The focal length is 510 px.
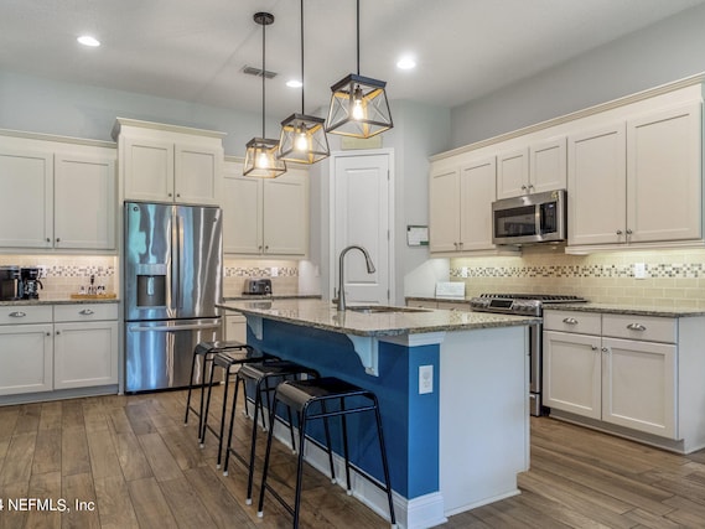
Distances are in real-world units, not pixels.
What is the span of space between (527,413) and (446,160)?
3.28 m

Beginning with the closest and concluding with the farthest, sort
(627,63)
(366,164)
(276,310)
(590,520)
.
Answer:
(590,520), (276,310), (627,63), (366,164)

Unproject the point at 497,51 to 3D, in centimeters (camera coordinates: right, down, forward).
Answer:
(121, -178, 429)

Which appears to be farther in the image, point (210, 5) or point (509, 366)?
point (210, 5)

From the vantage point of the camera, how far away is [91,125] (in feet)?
16.7

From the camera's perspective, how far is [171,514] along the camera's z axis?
2.34 meters

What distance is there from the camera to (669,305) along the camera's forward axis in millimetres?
3685

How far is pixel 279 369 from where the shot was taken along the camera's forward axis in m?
2.85

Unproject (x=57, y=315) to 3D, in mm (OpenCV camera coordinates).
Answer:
(-2552, 440, 4455)

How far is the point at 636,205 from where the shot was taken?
359cm

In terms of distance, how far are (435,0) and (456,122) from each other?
2.31m

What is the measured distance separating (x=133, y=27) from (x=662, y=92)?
3.80 m

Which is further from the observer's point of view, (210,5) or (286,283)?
(286,283)

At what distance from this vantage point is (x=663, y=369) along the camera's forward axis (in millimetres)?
3136

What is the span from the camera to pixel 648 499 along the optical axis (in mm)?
2493

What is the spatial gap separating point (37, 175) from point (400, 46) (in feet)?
11.1

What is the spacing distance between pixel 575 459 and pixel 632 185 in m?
1.91

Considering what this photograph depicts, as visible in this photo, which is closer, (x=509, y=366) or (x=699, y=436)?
(x=509, y=366)

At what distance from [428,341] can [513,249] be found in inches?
112

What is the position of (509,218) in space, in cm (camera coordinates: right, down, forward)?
(140, -41, 457)

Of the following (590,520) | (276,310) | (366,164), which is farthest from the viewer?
(366,164)

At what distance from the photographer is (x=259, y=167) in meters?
3.47

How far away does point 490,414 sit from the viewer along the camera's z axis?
8.12ft
